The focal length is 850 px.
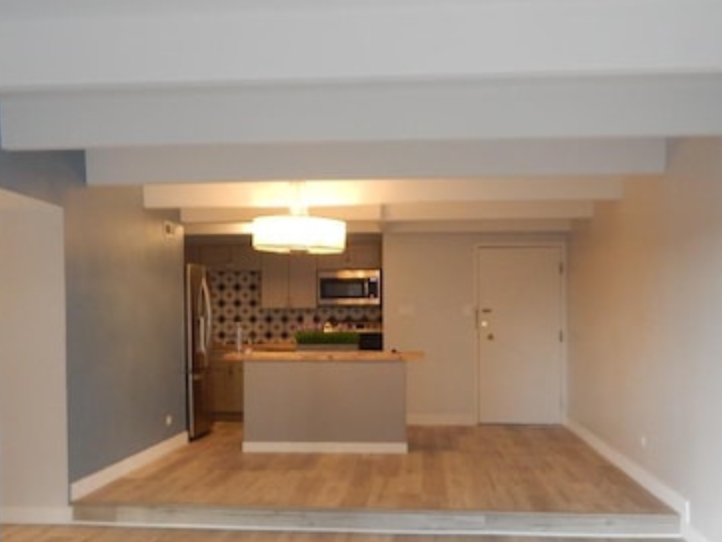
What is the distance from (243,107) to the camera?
4.39m

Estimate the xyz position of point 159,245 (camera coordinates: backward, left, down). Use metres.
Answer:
(-7.36, 1.76, -0.22)

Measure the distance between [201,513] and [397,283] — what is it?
453 centimetres

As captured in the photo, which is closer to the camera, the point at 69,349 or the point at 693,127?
the point at 693,127

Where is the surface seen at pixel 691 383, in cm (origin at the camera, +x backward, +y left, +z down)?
(-506, -197, 67)

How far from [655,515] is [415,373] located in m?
4.41

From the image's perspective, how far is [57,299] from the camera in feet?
17.6

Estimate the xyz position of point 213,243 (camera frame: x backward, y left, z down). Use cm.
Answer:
(-992, 174, -32)

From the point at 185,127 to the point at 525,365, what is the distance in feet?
19.5

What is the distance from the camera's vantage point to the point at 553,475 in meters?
6.42

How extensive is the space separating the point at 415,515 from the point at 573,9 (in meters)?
3.21

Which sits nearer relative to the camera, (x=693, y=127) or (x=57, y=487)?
(x=693, y=127)

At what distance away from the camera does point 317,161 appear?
5313mm

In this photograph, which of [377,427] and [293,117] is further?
[377,427]

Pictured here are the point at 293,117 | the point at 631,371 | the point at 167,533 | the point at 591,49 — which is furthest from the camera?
the point at 631,371

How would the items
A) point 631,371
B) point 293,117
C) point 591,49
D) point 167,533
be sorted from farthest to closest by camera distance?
1. point 631,371
2. point 167,533
3. point 293,117
4. point 591,49

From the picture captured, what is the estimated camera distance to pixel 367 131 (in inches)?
172

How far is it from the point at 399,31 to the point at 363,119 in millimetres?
1122

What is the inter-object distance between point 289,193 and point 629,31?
3.69 meters

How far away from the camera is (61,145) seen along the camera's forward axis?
4.55m

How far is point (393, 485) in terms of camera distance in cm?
609

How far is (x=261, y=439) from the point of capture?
766 cm

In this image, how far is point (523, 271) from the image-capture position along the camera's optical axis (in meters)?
9.44
